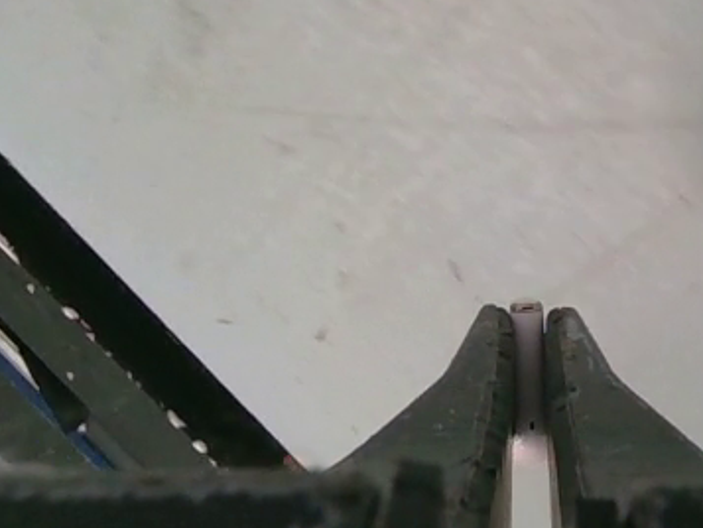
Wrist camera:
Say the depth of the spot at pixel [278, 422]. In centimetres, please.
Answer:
Its depth is about 30.2 centimetres.
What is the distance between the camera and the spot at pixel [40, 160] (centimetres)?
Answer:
It's roughly 30.0 centimetres from the lens.
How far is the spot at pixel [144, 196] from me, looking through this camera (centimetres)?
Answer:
Somewhere near 28.0 centimetres.
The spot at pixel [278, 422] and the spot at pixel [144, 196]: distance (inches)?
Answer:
Straight line: 3.4 inches.
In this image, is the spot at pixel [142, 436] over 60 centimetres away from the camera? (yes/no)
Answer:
no
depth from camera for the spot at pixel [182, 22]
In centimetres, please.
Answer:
Around 23.4 centimetres.
